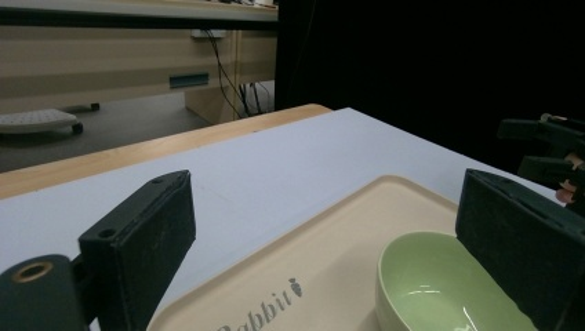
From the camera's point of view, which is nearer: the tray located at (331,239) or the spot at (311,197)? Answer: tray located at (331,239)
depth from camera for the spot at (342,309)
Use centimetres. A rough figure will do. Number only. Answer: 25
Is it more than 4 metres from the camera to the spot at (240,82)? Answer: No.
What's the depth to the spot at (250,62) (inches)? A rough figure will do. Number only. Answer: 62
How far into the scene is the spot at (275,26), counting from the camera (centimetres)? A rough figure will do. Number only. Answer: 131
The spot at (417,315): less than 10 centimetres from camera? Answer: No.
